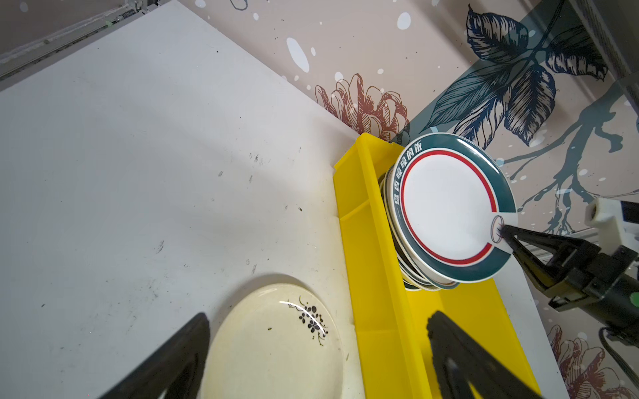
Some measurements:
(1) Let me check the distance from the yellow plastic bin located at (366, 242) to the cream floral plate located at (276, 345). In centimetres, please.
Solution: Roughly 16cm.
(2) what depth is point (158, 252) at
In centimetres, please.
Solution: Roughly 22cm.
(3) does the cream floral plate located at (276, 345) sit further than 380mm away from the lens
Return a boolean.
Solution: False
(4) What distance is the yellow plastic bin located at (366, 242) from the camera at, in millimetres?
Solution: Roughly 305mm.
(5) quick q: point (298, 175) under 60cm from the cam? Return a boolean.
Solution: True
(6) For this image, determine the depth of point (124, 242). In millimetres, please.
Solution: Roughly 214mm.
